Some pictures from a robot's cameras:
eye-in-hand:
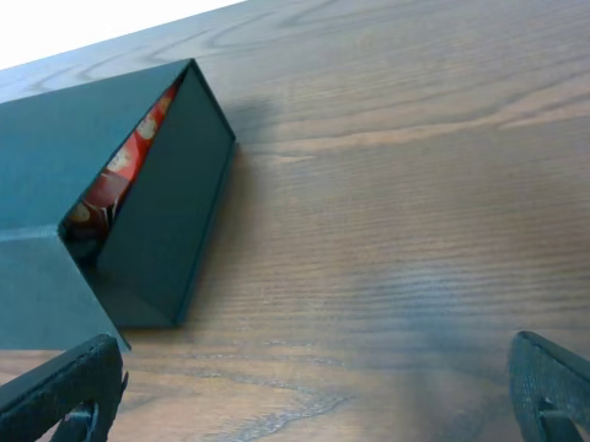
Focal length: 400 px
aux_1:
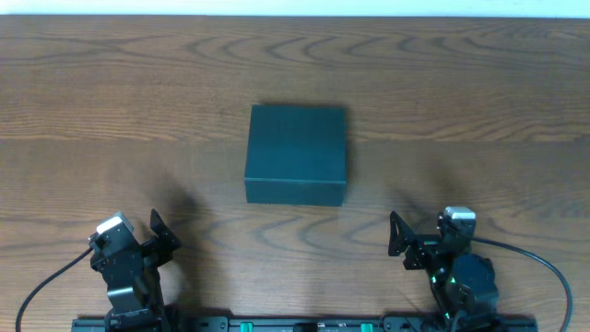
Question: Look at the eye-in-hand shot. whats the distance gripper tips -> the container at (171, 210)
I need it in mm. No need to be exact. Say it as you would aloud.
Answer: one hundred ninety-five millimetres

